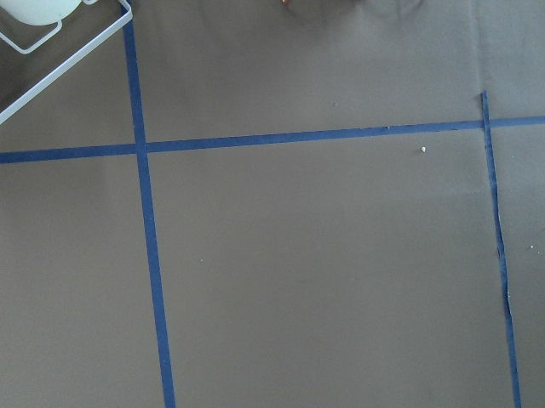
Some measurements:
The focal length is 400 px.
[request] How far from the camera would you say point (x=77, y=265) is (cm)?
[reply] 36.5 centimetres
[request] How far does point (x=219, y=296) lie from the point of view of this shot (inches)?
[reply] 15.6 inches
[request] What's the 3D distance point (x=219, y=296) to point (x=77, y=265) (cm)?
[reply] 13.5 centimetres
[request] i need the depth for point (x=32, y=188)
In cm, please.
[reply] 35.8 centimetres
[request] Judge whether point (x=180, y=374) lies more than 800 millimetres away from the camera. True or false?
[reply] false
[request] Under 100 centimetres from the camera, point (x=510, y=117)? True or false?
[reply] true
